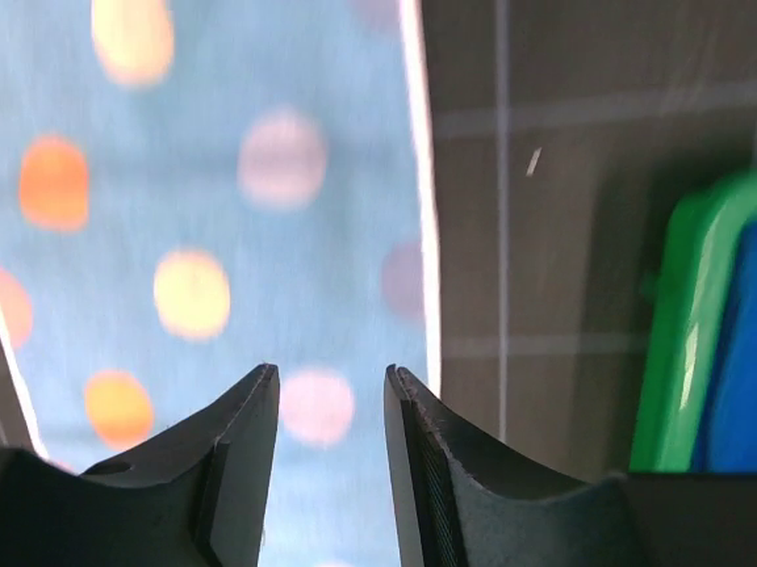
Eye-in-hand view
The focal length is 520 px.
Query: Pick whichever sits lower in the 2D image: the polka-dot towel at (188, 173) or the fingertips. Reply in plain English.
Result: In the 2D image, the fingertips appear lower than the polka-dot towel at (188, 173).
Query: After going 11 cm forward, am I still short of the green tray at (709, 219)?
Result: No
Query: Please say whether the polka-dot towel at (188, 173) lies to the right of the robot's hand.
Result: No
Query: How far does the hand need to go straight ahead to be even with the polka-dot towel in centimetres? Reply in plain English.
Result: It's 13.8 cm.
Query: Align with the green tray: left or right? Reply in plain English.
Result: right
